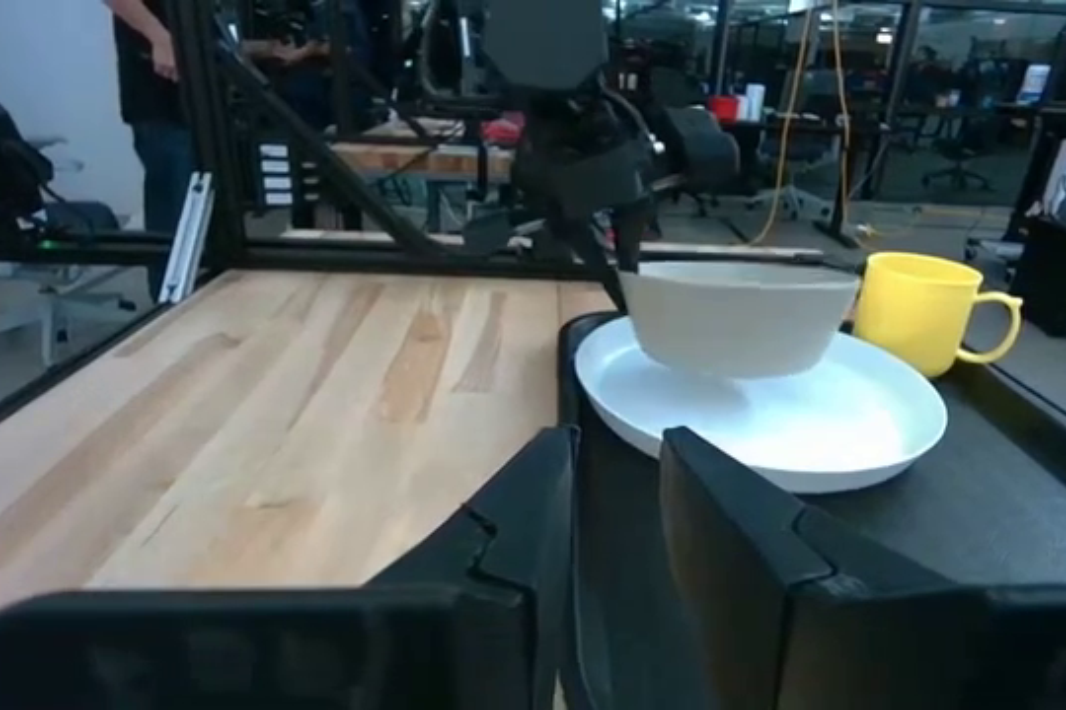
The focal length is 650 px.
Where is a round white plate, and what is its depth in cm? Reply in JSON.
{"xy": [806, 426], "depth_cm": 43.7}
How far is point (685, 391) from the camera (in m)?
0.48
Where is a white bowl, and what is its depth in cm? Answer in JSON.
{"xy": [741, 322], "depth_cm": 37.4}
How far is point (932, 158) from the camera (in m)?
4.10
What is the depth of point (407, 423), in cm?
43.8
